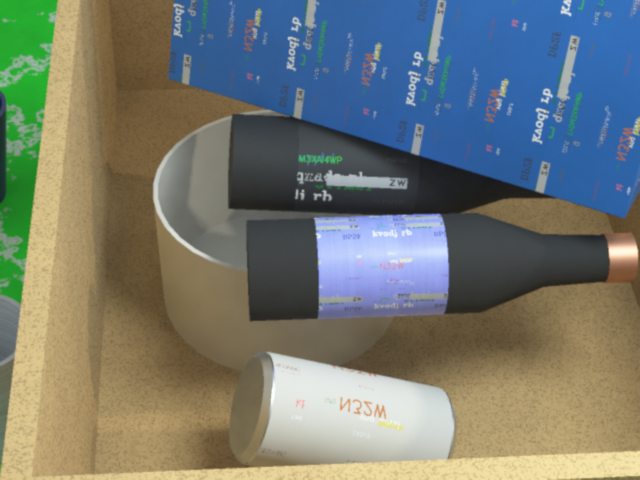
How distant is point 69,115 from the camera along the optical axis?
2.555 ft

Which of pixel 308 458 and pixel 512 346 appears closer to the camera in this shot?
pixel 308 458

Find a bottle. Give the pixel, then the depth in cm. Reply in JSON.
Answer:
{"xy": [345, 174], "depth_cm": 85.5}

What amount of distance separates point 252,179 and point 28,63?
1.344 feet

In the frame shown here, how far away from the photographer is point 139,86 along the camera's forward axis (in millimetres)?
1154

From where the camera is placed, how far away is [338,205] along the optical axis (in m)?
0.87

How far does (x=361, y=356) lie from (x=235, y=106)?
29.4cm

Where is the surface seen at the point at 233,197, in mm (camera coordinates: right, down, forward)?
(-53, -26, 858)

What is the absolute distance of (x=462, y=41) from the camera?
79.4 cm

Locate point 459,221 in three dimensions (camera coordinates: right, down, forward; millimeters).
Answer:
(82, -11, 818)

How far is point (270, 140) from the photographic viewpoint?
852mm

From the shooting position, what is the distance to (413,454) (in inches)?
31.77

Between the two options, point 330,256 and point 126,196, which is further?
point 126,196

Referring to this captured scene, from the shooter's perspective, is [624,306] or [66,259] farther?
[624,306]

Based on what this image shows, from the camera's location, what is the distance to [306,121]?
86.7 centimetres

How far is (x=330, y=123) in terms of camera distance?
85.3cm

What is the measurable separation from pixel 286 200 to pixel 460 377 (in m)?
0.17

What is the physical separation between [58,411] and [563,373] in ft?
1.25
